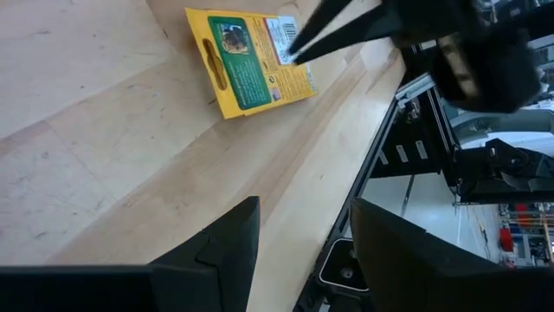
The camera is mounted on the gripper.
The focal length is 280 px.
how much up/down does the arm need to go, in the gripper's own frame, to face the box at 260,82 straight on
Up 3.7cm.

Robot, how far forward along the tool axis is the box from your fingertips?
12.1cm.

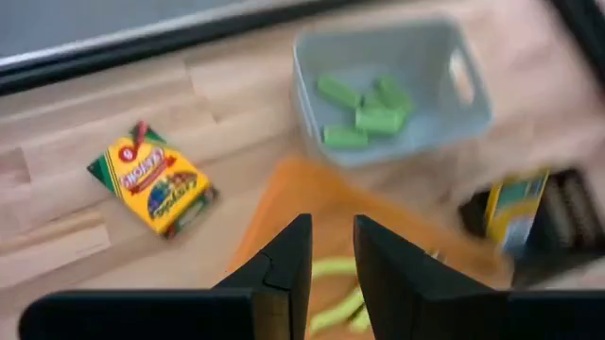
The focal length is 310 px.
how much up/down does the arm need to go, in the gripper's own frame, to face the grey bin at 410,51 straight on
Up 6.9cm.

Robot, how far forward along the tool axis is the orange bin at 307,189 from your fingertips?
23.3cm.

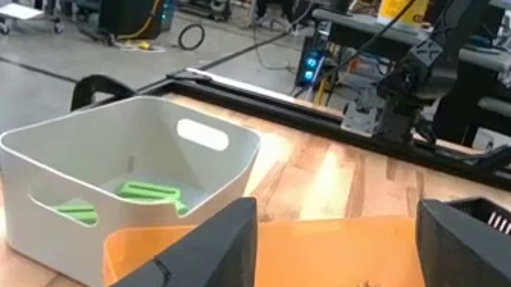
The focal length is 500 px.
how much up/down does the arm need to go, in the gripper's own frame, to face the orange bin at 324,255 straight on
Down 17.0cm.

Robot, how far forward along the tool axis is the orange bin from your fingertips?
23.7cm.

